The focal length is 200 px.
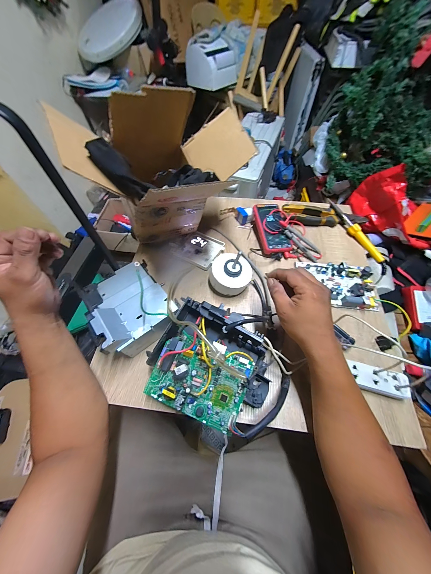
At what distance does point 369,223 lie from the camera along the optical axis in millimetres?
901

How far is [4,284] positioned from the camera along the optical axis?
0.26m

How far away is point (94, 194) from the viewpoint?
5.055ft

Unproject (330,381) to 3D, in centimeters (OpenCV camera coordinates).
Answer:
(16.3, 13.4, 28.8)

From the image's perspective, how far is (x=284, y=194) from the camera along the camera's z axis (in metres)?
1.74

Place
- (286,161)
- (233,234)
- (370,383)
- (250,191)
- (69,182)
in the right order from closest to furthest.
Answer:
1. (370,383)
2. (233,234)
3. (250,191)
4. (69,182)
5. (286,161)

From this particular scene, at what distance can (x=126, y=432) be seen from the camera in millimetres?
464

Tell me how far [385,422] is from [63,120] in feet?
2.34

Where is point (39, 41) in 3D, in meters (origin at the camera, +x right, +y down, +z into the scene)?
(-0.917, -1.279, 1.060)

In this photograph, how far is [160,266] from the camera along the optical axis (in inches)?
20.63

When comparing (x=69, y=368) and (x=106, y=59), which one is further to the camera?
(x=106, y=59)

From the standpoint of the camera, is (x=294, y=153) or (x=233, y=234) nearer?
(x=233, y=234)

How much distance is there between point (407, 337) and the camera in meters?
0.76

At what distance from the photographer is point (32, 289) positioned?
0.870ft

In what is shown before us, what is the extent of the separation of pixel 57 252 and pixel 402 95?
1242 mm

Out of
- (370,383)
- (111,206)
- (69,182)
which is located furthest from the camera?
(69,182)

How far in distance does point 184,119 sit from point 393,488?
667mm

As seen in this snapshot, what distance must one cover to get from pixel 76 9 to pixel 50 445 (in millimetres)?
2190

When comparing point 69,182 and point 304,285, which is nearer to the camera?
point 304,285

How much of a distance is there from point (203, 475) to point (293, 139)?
2.13 meters

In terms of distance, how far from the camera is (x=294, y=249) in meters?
0.53

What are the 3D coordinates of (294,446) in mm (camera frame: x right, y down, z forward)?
(178, 361, 461)

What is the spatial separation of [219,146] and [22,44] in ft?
4.70
